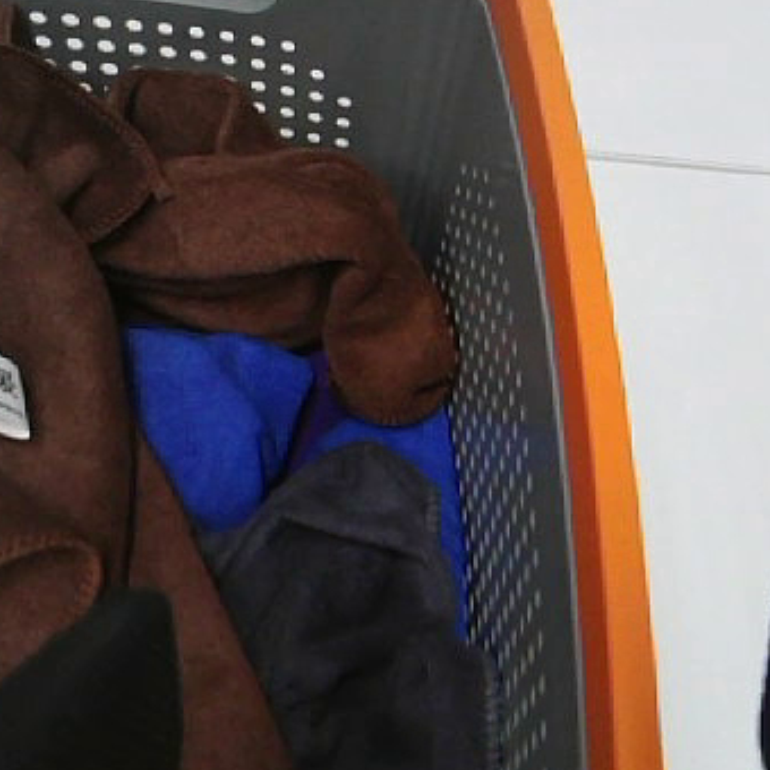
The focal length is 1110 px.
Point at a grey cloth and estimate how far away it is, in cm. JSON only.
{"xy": [334, 580], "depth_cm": 33.7}
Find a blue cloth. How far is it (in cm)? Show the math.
Location: (218, 399)
Edge pixels: (218, 334), (218, 531)
Span in the image = 531 - 334 = 197 px
Real span ~ 6.8 cm
Distance = focal length * real span / span in the image = 1110 * 6.8 / 197 = 38.3 cm
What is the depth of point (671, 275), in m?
0.517
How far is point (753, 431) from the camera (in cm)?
47.9
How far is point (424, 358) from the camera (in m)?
0.381
